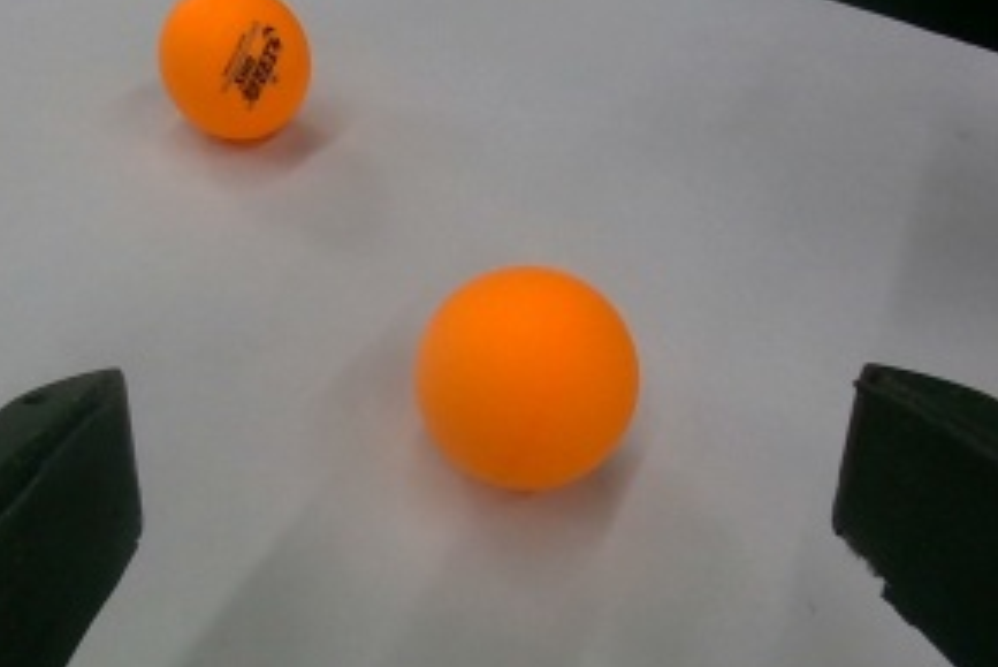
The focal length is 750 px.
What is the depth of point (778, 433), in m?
0.16
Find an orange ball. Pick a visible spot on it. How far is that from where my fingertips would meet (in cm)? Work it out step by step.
Where the fingertips would meet: at (475, 399), depth ≈ 11.4 cm
Orange ball: at (526, 361), depth ≈ 11.9 cm
Ahead = object depth − fingertip depth = 11.9 − 11.4 = 0.5 cm
Right of the fingertips ≈ 0.9 cm
Down from the fingertips ≈ -0.6 cm
Total distance = √(ahead² + right² + down²) = √(0.5² + 0.9² + (-0.6)²) = 1.2 cm
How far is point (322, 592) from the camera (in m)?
0.13
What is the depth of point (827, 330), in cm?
18.6
